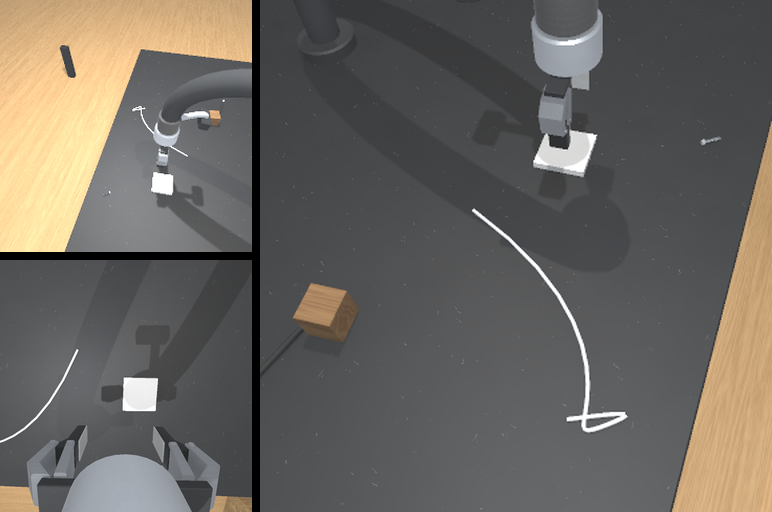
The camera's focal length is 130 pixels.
Can you tell if the tile at (x=139, y=394) is more than 20 cm away from the camera?
yes
Camera-to-point at (x=39, y=363) range (cm)? Answer in a sentence.
The z-distance from the camera to the point at (x=39, y=363) is 23.4 cm.
Determine whether the point at (x=84, y=411) is located at a distance greater than 10 cm from the camera.
yes
What's the straight distance from the tile at (x=139, y=394) over to the point at (x=2, y=416) (cm)? Answer in a sentence.
The Euclidean distance from the tile at (x=139, y=394) to the point at (x=2, y=416) measures 27.4 cm.
